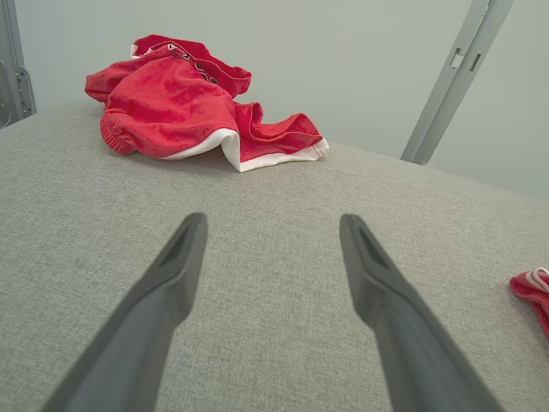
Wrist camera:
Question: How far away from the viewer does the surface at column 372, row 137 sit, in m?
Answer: around 0.800 meters

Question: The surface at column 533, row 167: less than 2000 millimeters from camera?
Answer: yep

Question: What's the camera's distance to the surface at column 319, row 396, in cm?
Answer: around 18.6 centimeters

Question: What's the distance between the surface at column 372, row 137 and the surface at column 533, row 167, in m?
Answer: around 0.388 meters

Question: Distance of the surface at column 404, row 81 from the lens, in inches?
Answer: around 28.4 inches

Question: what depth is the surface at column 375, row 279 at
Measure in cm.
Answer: around 8.0 centimeters

